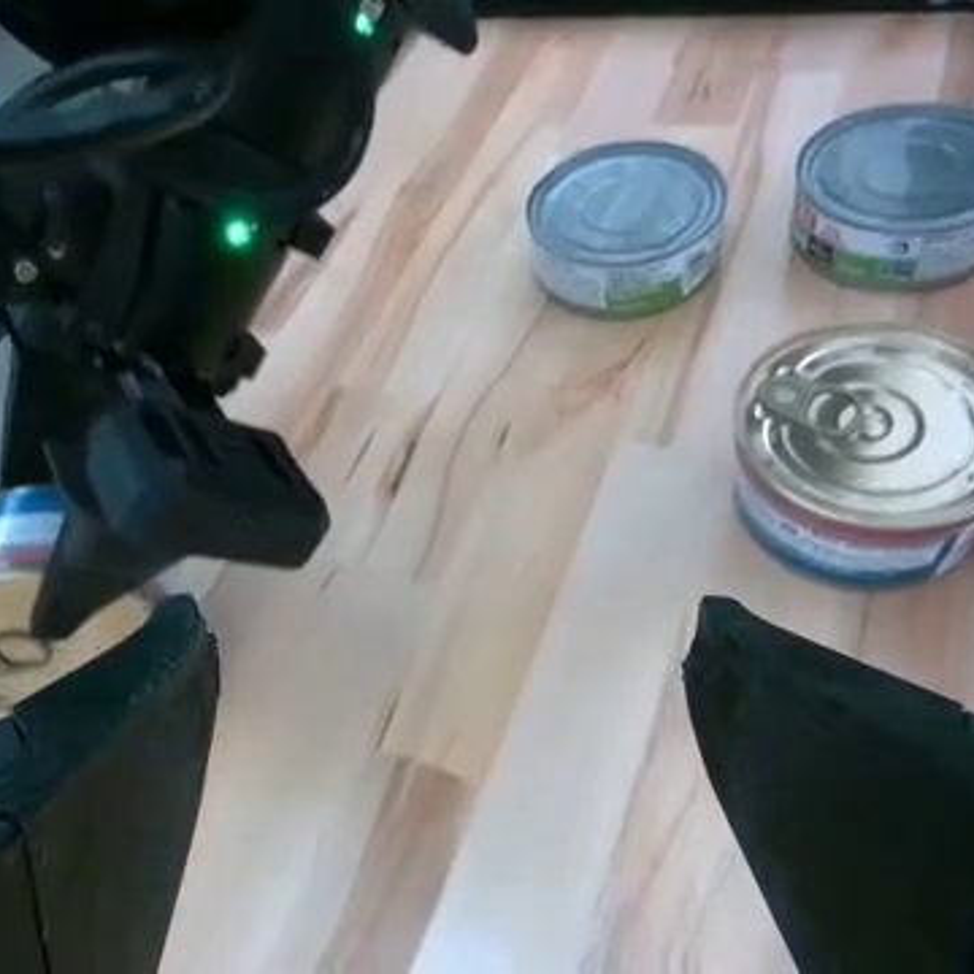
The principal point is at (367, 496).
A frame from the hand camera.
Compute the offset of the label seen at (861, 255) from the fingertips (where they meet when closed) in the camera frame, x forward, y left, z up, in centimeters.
24.6, -19.2, 11.7
